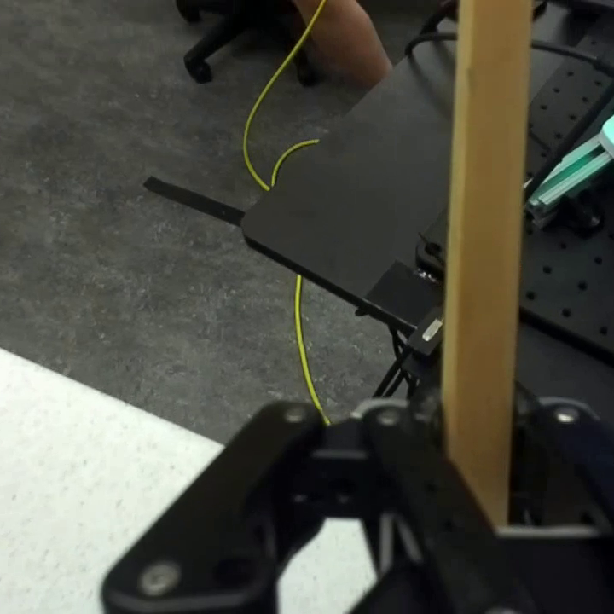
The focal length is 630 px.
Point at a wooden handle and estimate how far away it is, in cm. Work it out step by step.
Position in the image: (491, 124)
Endpoints: (448, 259), (520, 262)
Size in pixels = sqrt((520 - 448)^2 + (262 - 259)^2) = 72 px
Actual size ≈ 1.6 cm
Depth = focal length * actual size / size in pixels = 630 * 1.6 / 72 = 14.0 cm
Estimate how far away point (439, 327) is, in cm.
37.4
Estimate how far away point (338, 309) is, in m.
1.374
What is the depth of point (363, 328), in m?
1.345
